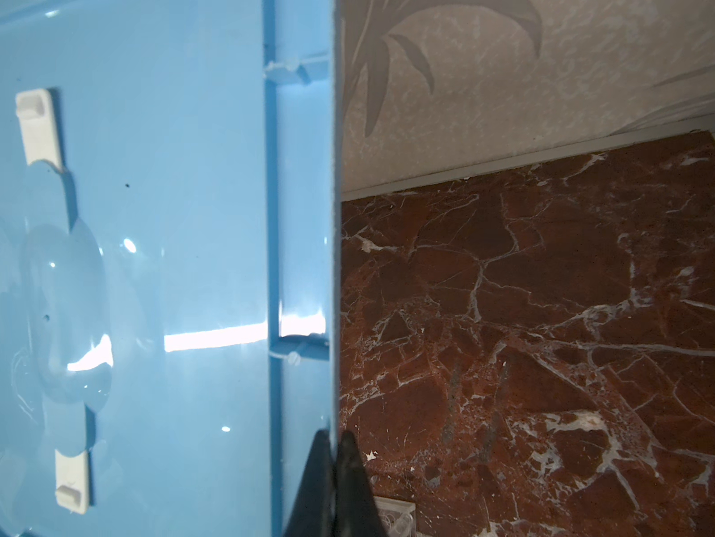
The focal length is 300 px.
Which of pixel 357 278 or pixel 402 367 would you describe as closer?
pixel 402 367

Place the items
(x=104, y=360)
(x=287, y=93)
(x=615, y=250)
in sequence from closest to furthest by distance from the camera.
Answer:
(x=287, y=93), (x=104, y=360), (x=615, y=250)

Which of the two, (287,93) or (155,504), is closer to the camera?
(287,93)

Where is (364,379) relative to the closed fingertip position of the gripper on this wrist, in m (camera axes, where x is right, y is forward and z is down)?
(0.017, 0.332, 0.095)

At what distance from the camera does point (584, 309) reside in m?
0.377

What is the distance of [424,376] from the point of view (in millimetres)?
402

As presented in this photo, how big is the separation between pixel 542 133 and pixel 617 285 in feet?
0.777

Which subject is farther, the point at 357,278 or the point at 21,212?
the point at 357,278

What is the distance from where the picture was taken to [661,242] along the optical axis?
1.251ft

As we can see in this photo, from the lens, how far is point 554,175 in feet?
1.509

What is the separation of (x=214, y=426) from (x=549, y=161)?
543 mm

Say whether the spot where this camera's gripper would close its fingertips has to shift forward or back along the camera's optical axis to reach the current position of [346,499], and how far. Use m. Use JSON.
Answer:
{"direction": "back", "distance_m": 0.027}

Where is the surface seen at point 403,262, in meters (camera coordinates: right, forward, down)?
(0.068, 0.483, -0.008)

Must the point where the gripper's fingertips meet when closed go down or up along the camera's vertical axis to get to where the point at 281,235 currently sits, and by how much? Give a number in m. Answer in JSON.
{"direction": "up", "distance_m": 0.061}

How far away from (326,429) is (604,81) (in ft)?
1.749

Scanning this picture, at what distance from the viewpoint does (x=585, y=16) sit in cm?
36.4

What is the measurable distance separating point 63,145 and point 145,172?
0.046 metres

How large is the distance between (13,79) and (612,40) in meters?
0.543

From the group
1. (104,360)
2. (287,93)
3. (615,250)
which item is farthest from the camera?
(615,250)

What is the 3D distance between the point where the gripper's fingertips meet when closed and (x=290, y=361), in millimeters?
26

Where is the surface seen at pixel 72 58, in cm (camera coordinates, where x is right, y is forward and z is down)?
(-11.4, 11.0, -7.9)

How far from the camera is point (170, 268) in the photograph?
0.359 feet

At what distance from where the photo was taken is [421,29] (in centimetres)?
38.0

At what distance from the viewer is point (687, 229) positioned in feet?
1.238

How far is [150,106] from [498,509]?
1.394 feet

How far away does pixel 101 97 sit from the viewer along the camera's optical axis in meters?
0.109

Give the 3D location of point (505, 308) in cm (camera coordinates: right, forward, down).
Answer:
(18.6, 40.6, 4.8)
